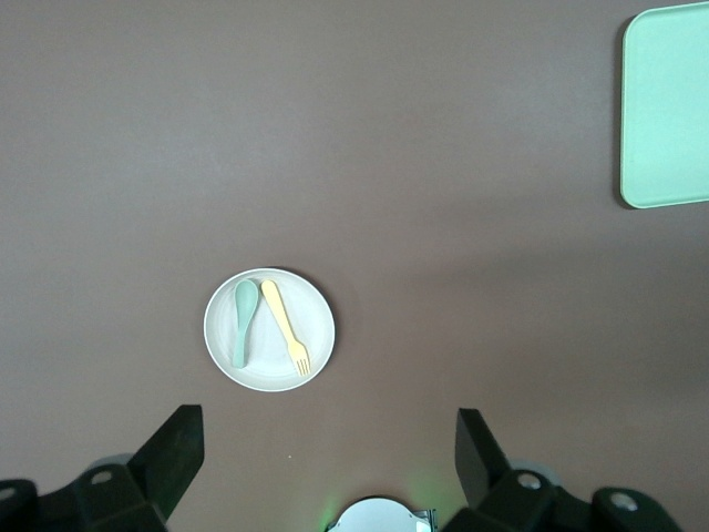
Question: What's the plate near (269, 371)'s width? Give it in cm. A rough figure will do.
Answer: Looks like 20 cm.

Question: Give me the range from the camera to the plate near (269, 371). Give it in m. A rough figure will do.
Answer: Estimated at 0.69 m.

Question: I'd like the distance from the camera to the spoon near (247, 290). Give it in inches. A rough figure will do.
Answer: It's 25 in away.

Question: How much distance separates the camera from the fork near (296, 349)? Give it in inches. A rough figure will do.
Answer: Close to 27 in.

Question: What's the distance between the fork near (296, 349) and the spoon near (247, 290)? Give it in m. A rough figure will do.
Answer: Somewhere around 0.12 m.

